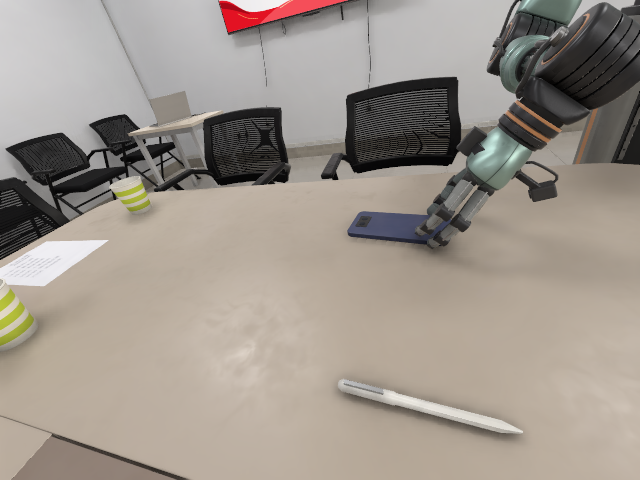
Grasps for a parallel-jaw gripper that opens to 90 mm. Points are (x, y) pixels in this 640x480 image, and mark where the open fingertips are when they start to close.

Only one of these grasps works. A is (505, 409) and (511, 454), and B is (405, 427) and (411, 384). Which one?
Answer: B

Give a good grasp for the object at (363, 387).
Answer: [[419, 428], [421, 390]]

